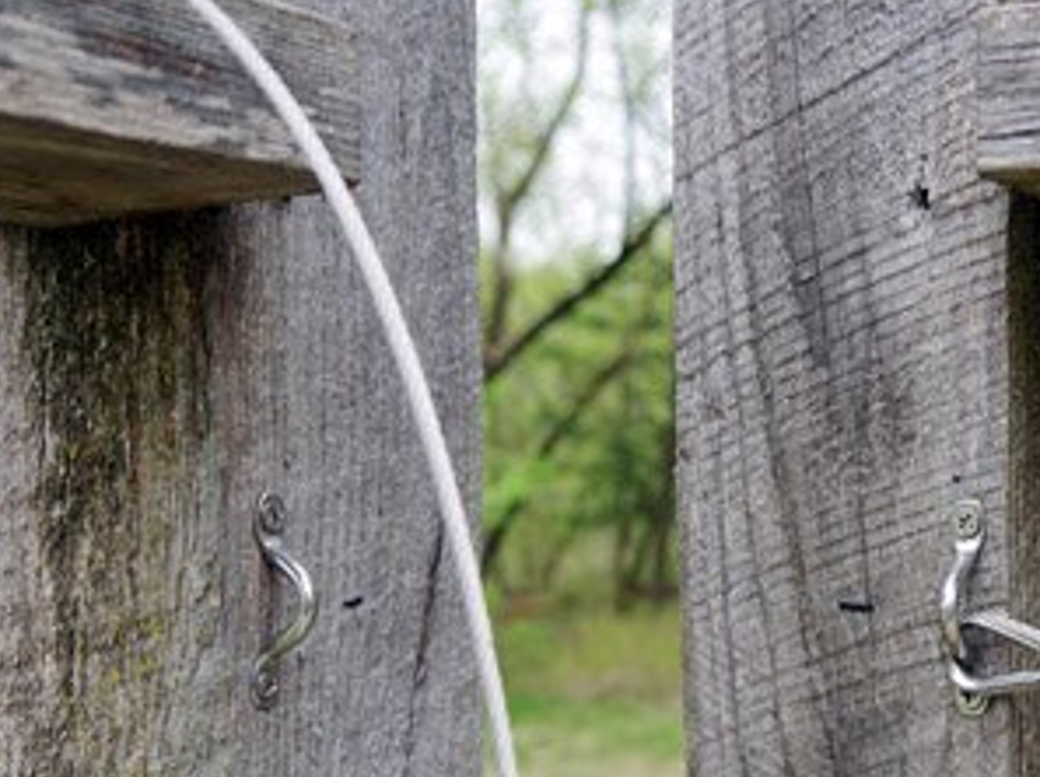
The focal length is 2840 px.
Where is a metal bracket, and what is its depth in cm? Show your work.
Position in the image: (306, 603)
Edge pixels: (271, 708), (281, 502)
Span in pixels = sqrt((281 - 271)**2 + (708 - 502)**2) = 206 px
Physical span ~ 6.1 cm
Distance = focal length * physical span / span in pixels = 2840 * 6.1 / 206 = 84.1 cm
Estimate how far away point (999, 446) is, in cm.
78.7
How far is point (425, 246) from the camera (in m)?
0.892
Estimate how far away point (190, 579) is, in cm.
82.6
